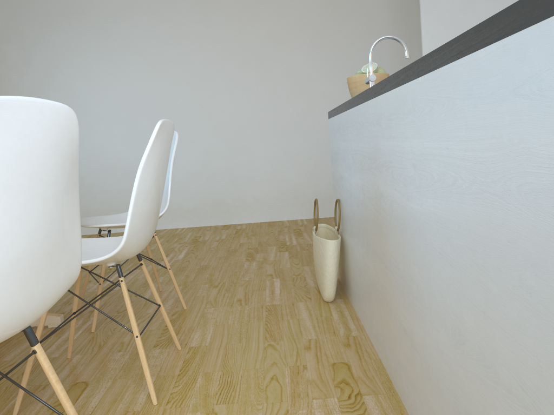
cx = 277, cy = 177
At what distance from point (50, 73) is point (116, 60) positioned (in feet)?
2.23

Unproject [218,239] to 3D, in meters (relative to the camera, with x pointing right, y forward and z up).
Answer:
(-0.51, 4.18, -0.55)

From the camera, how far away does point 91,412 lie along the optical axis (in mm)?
1483

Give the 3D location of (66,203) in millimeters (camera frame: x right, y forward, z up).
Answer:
(-434, 988, -54)

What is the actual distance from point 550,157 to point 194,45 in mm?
4618

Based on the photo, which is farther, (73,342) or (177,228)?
(177,228)

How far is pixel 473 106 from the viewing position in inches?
30.9

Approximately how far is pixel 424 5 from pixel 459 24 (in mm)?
289

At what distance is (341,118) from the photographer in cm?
220

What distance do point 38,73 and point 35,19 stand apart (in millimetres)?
537

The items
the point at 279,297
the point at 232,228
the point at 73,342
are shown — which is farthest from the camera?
the point at 232,228

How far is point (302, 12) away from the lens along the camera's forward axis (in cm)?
484

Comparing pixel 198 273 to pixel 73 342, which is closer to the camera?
pixel 73 342

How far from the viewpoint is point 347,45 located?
4.87 m

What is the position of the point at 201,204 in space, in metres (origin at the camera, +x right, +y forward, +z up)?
(-0.78, 4.95, -0.28)

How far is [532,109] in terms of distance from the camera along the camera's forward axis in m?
0.61

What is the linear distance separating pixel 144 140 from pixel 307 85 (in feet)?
5.79

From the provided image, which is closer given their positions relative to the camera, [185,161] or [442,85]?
[442,85]

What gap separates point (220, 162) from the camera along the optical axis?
493 cm

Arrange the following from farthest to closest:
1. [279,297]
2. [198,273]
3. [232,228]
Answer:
[232,228], [198,273], [279,297]

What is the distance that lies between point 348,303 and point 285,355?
1.97 feet

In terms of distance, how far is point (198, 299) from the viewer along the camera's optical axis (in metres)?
2.54

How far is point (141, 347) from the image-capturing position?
152cm
